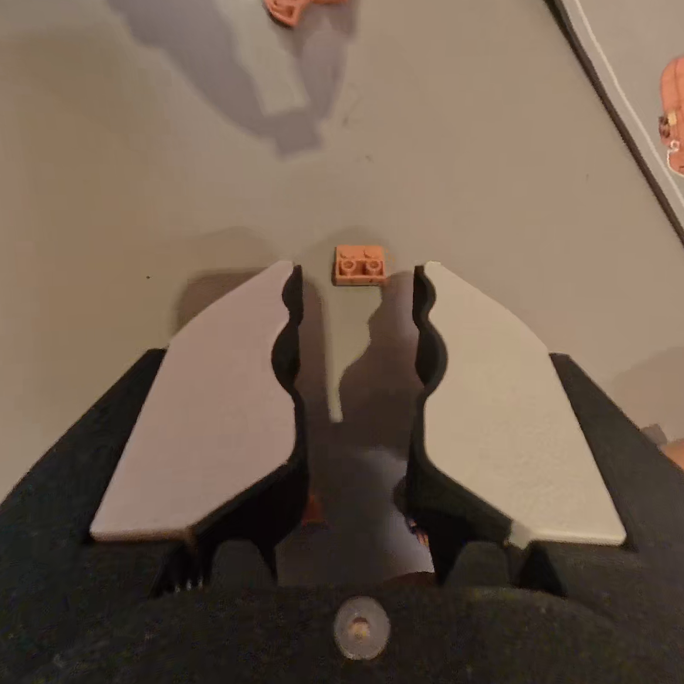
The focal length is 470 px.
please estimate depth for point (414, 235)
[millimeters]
Roughly 162 millimeters.
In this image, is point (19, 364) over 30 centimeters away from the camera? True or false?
False.
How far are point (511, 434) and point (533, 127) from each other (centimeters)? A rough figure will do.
Roughly 14 centimeters.
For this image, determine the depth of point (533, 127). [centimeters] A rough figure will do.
Roughly 17 centimeters.
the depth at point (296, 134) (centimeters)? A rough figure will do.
Roughly 17 centimeters.
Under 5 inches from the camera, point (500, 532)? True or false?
True.
